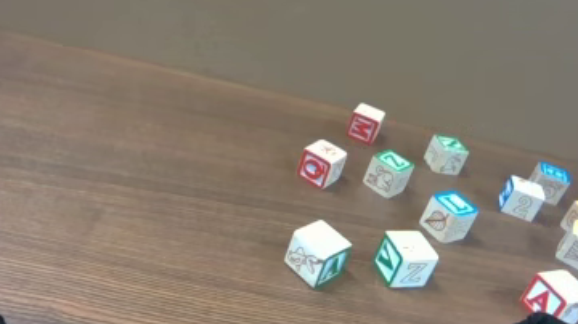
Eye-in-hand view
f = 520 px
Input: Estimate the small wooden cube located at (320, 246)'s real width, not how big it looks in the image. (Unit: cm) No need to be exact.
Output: 4 centimeters.
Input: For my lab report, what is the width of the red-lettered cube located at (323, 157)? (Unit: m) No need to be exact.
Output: 0.04 meters.
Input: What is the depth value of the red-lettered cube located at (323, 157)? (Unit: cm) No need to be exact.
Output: 45 centimeters.
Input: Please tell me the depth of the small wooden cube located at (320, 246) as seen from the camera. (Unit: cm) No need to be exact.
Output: 35 centimeters.
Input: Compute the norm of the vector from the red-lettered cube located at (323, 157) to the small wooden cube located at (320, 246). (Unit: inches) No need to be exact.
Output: 5 inches.
